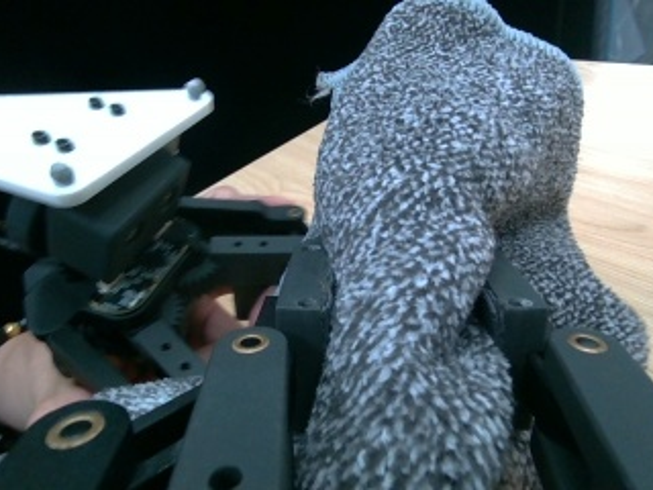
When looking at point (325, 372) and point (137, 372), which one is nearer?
point (325, 372)

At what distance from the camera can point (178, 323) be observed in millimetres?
166

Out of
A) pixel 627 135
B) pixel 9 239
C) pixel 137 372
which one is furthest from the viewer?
pixel 627 135

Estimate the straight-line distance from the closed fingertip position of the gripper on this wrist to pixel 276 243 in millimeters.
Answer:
81

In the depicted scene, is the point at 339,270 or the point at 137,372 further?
the point at 137,372

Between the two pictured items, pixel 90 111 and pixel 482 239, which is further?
pixel 90 111

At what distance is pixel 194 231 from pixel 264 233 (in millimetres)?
31

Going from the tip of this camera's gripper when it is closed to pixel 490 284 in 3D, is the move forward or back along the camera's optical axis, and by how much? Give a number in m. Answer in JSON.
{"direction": "back", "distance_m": 0.035}

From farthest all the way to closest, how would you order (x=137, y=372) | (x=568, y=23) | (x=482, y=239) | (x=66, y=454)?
(x=568, y=23), (x=137, y=372), (x=482, y=239), (x=66, y=454)

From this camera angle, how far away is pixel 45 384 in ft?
0.534

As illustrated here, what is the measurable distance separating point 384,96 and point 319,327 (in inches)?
1.92

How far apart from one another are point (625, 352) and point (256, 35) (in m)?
0.950

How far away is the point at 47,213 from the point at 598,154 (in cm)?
36.8

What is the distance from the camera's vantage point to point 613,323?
0.095 m

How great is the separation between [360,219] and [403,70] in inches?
1.40

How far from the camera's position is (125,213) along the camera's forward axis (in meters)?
0.137

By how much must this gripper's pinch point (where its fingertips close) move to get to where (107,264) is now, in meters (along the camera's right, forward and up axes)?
(-0.083, 0.027, 0.001)

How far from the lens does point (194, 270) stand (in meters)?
0.174

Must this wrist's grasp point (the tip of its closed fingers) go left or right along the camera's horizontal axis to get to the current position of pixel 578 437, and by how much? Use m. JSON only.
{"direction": "right", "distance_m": 0.017}

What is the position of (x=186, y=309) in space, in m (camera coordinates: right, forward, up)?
(-0.054, 0.175, -0.025)

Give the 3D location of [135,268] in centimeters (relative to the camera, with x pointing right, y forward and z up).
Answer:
(-6.7, 16.1, -0.8)

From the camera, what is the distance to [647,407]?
5.4 cm

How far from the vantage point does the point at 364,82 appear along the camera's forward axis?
0.309 feet

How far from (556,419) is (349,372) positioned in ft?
0.105

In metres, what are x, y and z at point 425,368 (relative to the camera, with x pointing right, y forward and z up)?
(0.014, 0.061, -0.017)

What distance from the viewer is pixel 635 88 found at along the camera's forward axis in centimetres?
39.8

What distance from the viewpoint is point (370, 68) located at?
9.6cm
